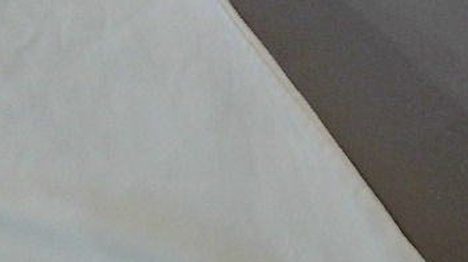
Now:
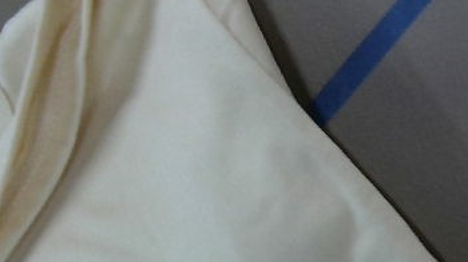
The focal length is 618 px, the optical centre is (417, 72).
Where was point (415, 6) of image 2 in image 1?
out of view
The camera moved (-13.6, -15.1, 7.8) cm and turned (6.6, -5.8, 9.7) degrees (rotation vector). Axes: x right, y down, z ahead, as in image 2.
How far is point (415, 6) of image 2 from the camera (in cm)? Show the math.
Match in image 1: out of view, so can't triangulate
Depth by eye ≈ 20.8 cm
